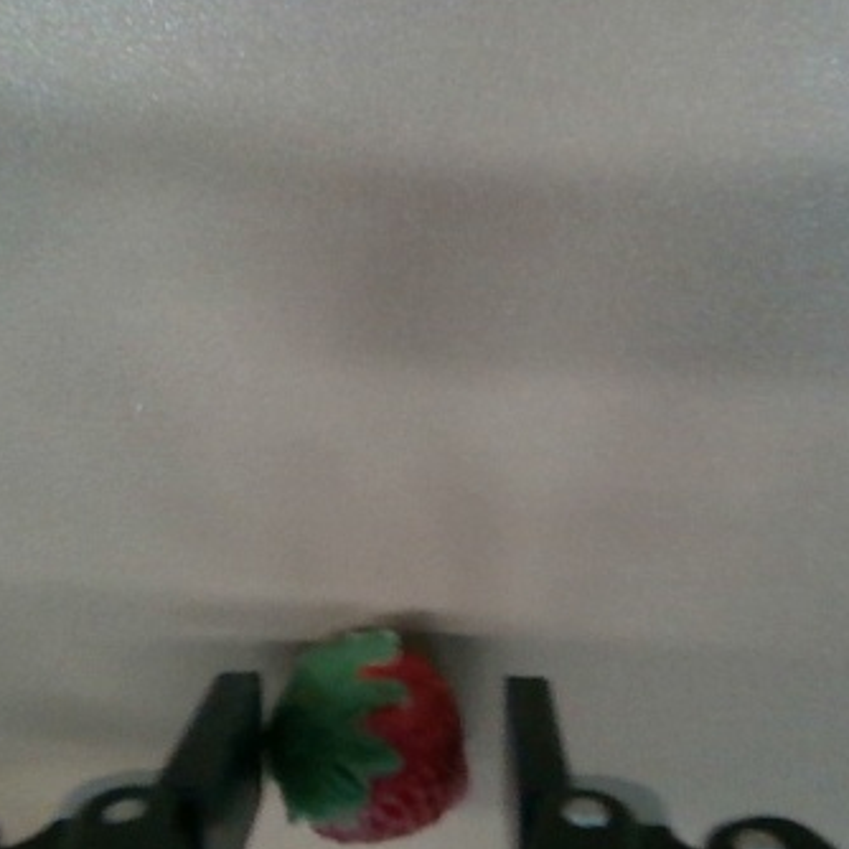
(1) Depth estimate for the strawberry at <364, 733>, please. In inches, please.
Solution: 5.7 in
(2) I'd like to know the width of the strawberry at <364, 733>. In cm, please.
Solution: 2.9 cm
